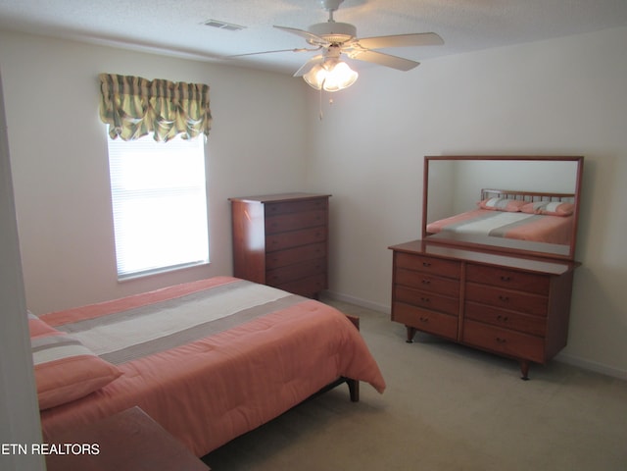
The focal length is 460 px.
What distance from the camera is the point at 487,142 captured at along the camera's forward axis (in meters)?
3.74

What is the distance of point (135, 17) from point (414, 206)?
2736 mm

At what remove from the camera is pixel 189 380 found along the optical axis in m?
2.07

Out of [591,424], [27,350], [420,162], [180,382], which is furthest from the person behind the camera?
[420,162]

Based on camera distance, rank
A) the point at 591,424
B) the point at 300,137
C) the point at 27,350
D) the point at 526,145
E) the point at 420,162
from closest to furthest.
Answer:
the point at 27,350 → the point at 591,424 → the point at 526,145 → the point at 420,162 → the point at 300,137

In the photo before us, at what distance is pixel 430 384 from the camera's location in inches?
125

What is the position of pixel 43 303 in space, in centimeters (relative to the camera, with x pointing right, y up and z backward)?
(-198, -50, -335)

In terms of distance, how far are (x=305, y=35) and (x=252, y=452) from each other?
217 cm

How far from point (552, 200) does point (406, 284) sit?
127 centimetres

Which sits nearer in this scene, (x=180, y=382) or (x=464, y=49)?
(x=180, y=382)

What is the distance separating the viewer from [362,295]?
480 cm

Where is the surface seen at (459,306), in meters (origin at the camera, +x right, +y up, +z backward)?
(1.12, -0.54, -3.48)

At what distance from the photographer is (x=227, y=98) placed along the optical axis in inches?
171

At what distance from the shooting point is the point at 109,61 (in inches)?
138

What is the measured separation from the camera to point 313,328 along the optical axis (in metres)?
2.63

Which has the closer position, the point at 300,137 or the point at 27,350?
the point at 27,350

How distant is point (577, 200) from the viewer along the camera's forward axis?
323 centimetres

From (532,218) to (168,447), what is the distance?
10.4 feet

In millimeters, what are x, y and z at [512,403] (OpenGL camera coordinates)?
(1277, -1076, -2920)

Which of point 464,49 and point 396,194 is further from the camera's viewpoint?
point 396,194

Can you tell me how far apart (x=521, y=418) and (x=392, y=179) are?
93.6 inches

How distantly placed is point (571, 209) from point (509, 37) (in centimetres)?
131

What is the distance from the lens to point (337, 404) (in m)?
2.90
